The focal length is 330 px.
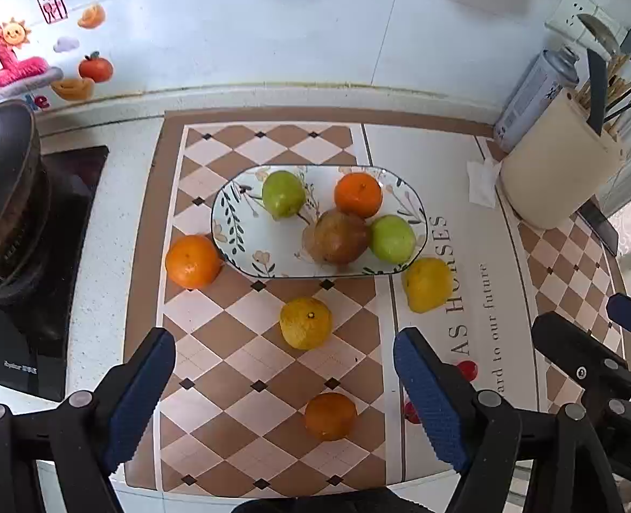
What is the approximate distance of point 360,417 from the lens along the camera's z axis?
1.144 ft

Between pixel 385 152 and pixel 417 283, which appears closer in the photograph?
pixel 417 283

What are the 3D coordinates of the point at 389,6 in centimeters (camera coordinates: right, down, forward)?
(11.0, -33.3, 34.4)

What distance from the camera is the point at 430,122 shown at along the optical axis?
535 millimetres

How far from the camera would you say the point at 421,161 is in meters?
0.496

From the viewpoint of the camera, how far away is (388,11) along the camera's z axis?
1.154ft

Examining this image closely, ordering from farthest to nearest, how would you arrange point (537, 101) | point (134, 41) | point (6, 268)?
point (537, 101)
point (134, 41)
point (6, 268)

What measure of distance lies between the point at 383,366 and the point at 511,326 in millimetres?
207

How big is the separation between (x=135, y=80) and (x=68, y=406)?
51.8 centimetres

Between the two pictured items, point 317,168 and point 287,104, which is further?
point 287,104

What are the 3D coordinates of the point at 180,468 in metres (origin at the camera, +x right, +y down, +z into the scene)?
(-0.146, 0.246, 0.299)

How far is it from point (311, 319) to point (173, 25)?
417 millimetres

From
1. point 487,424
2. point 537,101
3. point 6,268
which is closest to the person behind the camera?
point 487,424

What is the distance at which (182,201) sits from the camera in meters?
0.422

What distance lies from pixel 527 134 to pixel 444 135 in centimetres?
15.3

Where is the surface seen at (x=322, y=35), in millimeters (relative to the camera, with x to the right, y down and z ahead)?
(17, -309, 389)

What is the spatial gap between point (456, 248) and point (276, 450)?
1.159ft

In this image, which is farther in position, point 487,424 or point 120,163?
point 120,163

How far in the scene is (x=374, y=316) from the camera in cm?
39.5

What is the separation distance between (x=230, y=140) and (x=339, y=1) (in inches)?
10.39

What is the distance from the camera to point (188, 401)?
331 mm

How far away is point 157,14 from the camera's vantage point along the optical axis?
31.3cm

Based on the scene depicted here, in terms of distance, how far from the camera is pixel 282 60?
42.6 centimetres
